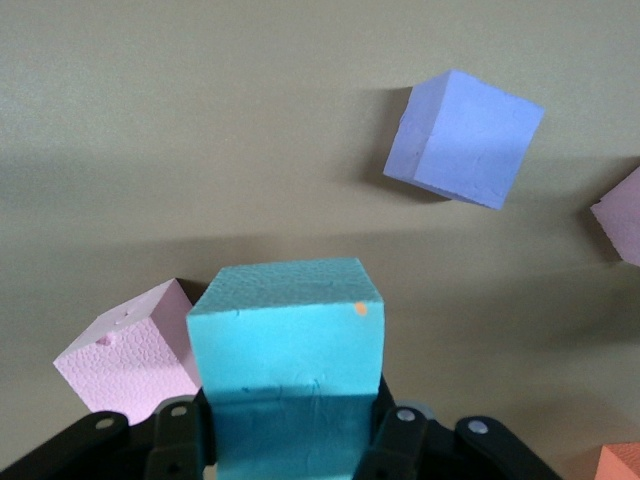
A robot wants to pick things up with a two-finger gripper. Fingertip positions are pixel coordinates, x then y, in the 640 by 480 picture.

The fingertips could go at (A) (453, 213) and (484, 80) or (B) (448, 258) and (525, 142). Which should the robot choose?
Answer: A

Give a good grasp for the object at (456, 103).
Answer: [[423, 203], [489, 80]]

